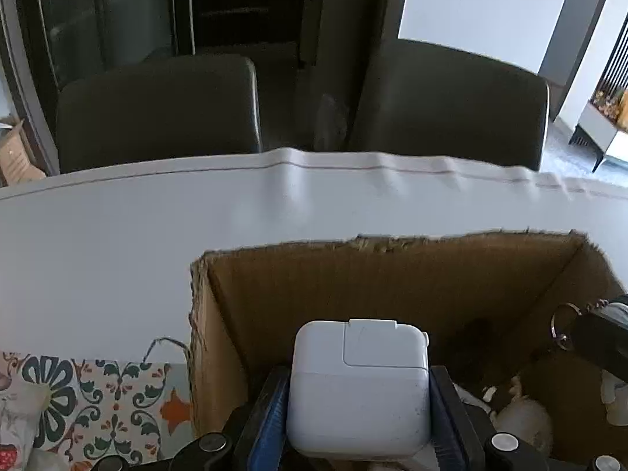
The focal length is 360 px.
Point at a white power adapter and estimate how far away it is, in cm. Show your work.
Position in the image: (360, 393)
Edges: (289, 389), (429, 389)
Apparent size = 429 - 289 = 140 px
Physical size ~ 4.3 cm
Depth = focal length * physical size / apparent size = 360 * 4.3 / 140 = 11.1 cm
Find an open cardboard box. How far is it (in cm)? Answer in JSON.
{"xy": [391, 268], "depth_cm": 18.5}
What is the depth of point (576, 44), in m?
2.302
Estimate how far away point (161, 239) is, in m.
0.350
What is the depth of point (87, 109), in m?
0.391
